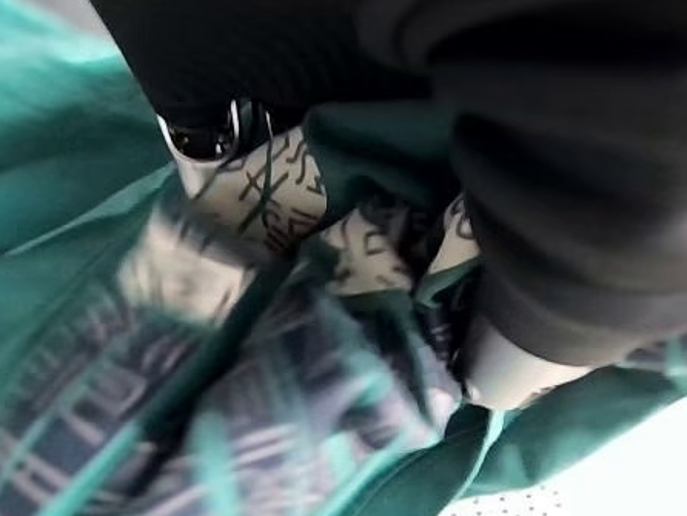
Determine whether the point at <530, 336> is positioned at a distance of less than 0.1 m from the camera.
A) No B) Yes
B
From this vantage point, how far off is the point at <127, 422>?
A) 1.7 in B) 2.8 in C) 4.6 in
B
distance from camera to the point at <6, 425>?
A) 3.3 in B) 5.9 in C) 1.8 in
A
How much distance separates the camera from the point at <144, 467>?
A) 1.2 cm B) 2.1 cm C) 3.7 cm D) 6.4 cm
D
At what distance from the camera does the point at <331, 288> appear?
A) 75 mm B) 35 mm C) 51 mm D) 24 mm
A
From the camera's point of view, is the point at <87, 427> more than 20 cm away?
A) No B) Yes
A
